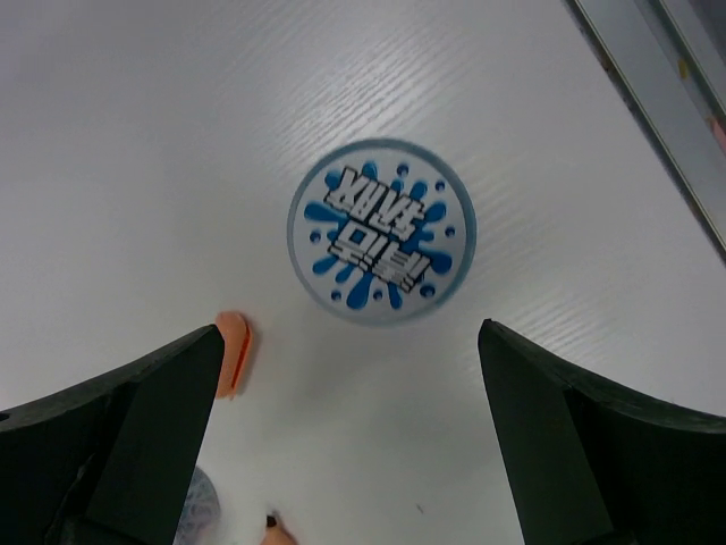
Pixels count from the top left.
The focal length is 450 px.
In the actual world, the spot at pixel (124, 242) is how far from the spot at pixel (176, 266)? The distance separating the spot at pixel (124, 242) and the spot at pixel (176, 266) is roughly 0.030 m.
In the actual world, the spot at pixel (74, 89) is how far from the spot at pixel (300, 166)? The distance separating the spot at pixel (74, 89) and the spot at pixel (300, 166) is roughly 0.117 m.
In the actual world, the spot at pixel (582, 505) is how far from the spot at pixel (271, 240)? The distance separating the spot at pixel (582, 505) and the spot at pixel (271, 240) is roughly 0.178 m.
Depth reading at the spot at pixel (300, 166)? The spot at pixel (300, 166) lies at roughly 0.216 m from the camera.
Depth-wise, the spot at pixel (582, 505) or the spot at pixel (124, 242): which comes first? Depth-wise, of the spot at pixel (582, 505) and the spot at pixel (124, 242), the nearer is the spot at pixel (582, 505).
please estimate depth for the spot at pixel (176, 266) The estimated depth of the spot at pixel (176, 266) from the camera is 0.230 m.
